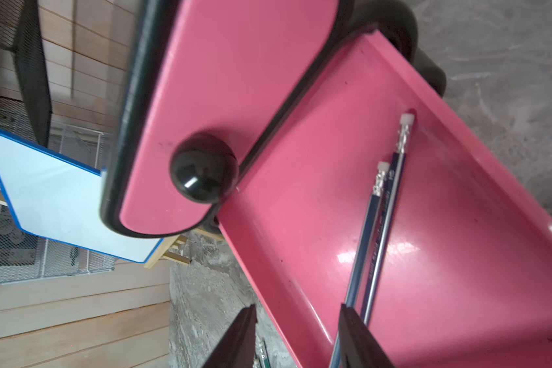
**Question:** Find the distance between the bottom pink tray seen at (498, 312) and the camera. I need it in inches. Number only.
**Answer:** 4.7

